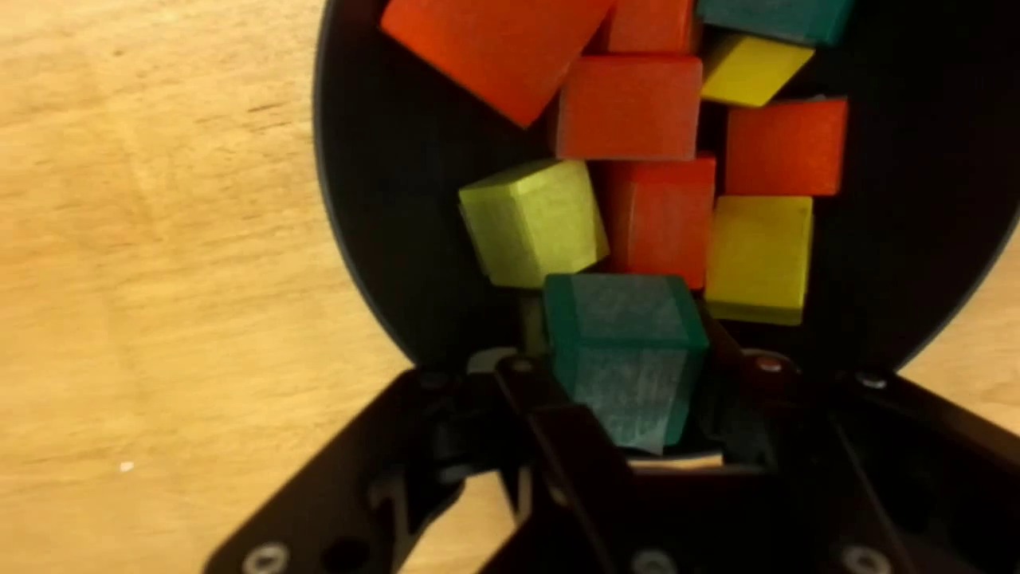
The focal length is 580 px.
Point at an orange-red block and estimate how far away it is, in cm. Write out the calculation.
Location: (787, 136)
Endpoints: (785, 194), (787, 102)
Size in pixels = √((787 - 785)² + (194 - 102)²) = 92 px
Physical size ≈ 2.7 cm
Depth = focal length × physical size / size in pixels = 580 × 2.7 / 92 = 17.0 cm
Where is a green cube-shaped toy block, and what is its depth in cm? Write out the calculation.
Location: (529, 208)
Endpoints: (474, 245), (596, 204)
Size in pixels = √((596 - 474)² + (245 - 204)²) = 129 px
Physical size ≈ 4.0 cm
Depth = focal length × physical size / size in pixels = 580 × 4.0 / 129 = 18.0 cm
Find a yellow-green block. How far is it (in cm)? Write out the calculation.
Location: (763, 226)
Endpoints: (752, 321), (764, 197)
Size in pixels = √((764 - 752)² + (321 - 197)²) = 125 px
Physical size ≈ 3.8 cm
Depth = focal length × physical size / size in pixels = 580 × 3.8 / 125 = 17.6 cm
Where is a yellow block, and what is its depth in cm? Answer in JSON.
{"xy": [752, 64], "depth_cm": 16.3}
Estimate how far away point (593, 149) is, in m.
0.16
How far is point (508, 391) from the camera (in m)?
0.12
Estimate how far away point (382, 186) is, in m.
0.17
